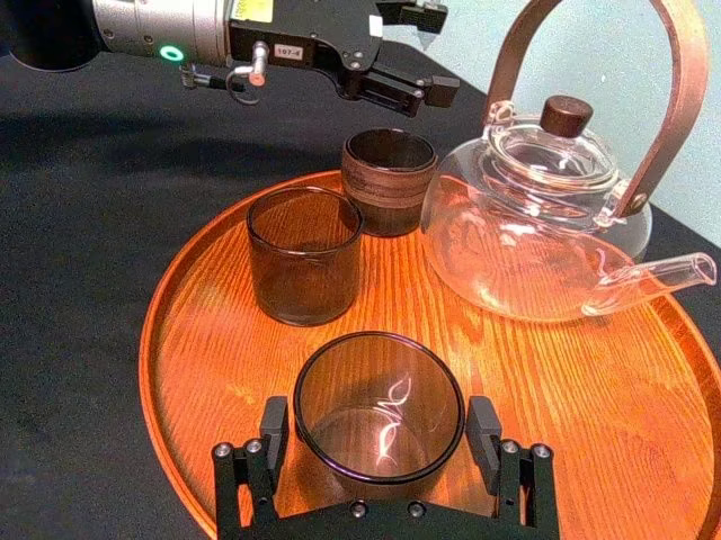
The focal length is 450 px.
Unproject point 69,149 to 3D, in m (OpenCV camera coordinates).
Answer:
(-0.278, -0.121, 0.416)

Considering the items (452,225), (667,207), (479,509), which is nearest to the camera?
(479,509)

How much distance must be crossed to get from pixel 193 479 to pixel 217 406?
0.04 metres

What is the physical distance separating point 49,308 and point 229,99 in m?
0.35

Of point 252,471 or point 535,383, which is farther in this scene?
point 535,383

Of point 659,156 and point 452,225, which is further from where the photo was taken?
point 452,225

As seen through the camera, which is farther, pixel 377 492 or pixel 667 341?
pixel 667 341

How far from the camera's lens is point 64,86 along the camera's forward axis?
526mm

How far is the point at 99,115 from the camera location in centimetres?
47.4

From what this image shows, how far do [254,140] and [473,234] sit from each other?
0.926ft

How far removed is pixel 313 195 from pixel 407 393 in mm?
144

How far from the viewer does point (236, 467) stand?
14.9 centimetres

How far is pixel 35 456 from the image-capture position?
0.20m

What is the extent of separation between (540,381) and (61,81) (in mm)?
622

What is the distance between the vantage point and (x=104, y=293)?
28.4 centimetres

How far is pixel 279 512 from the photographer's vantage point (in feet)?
0.62

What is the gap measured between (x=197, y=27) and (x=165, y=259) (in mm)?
152

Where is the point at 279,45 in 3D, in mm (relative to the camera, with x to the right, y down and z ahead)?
(-54, -151, 288)

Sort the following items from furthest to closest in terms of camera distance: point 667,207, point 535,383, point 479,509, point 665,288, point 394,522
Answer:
point 667,207 > point 535,383 > point 665,288 > point 479,509 > point 394,522

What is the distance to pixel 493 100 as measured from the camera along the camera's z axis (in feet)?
0.99

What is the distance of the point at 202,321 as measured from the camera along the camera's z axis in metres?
0.27

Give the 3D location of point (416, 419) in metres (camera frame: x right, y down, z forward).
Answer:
(0.024, 0.065, 0.202)

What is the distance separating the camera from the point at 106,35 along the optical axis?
0.891 ft
